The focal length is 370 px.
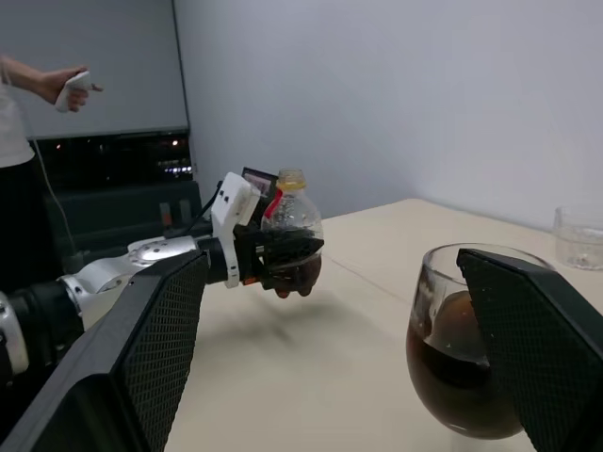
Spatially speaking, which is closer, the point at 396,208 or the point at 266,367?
the point at 266,367

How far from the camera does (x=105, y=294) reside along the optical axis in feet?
1.053

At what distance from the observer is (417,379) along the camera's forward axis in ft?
0.688

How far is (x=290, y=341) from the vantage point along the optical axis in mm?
411

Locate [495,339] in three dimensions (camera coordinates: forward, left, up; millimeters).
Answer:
(86, -47, -27)

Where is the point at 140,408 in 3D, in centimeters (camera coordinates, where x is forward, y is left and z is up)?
(6.2, 2.6, -3.1)

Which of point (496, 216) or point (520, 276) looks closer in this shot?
point (520, 276)

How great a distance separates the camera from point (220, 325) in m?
0.447

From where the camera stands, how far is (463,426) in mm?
196

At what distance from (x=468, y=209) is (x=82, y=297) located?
30.53 inches

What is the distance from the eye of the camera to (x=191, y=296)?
8.9 cm

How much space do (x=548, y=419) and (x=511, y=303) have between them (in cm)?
2.2

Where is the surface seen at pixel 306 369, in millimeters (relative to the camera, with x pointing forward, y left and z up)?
(367, -11, -142)

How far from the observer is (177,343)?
0.257 ft

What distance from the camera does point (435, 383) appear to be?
19.6 centimetres

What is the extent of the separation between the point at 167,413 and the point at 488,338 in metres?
0.075

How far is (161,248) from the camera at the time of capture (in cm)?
36.4

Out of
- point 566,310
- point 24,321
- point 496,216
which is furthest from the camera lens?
point 496,216

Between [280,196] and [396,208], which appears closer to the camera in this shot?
[280,196]

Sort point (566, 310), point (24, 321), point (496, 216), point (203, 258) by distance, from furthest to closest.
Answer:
1. point (496, 216)
2. point (24, 321)
3. point (203, 258)
4. point (566, 310)

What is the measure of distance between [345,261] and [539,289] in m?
0.549

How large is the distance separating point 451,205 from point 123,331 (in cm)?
89.5

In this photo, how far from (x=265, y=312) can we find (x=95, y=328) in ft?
1.376
